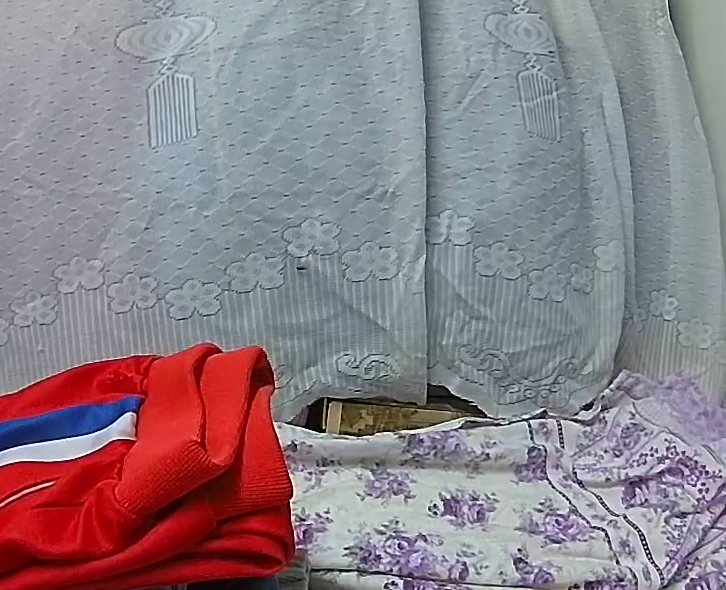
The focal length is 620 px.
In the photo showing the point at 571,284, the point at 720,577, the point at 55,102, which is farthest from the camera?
the point at 571,284

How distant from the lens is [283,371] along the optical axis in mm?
578

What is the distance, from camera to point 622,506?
53.6 cm

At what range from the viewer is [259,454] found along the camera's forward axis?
0.234 m

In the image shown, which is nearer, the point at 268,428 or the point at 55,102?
the point at 268,428

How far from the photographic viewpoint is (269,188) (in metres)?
0.579

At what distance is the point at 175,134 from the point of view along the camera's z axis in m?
0.579

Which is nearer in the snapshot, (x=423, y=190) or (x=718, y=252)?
(x=423, y=190)

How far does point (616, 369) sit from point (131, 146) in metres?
0.581

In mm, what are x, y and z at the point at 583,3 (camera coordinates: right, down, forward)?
(302, -386, 705)

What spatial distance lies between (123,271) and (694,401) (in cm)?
63.2

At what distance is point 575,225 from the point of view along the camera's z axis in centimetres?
66.1

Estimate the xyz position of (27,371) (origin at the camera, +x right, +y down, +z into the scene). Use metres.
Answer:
(-0.336, 0.068, 0.555)

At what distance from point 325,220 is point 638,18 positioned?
1.883ft

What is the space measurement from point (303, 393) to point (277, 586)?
327 millimetres

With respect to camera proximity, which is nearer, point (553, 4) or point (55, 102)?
point (55, 102)

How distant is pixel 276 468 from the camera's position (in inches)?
9.19

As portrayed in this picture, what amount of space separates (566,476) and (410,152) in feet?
1.134

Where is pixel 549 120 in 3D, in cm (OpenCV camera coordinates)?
(21.5, -20.2, 65.9)

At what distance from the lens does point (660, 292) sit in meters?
0.733

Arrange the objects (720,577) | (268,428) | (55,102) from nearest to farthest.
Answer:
(268,428) → (720,577) → (55,102)

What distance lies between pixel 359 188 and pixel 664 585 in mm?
455

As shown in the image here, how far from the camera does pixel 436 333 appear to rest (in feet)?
2.002
